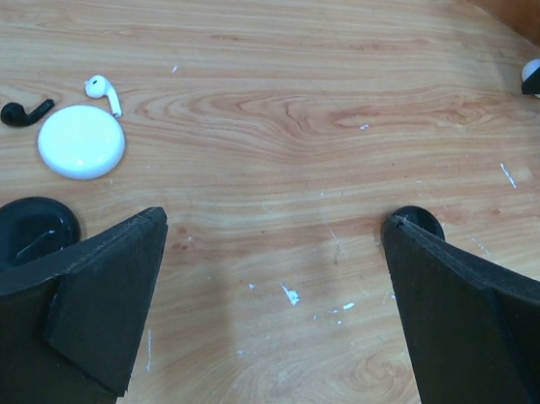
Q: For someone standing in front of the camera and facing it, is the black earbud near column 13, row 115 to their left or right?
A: Right
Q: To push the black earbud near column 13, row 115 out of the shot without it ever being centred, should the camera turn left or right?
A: Right
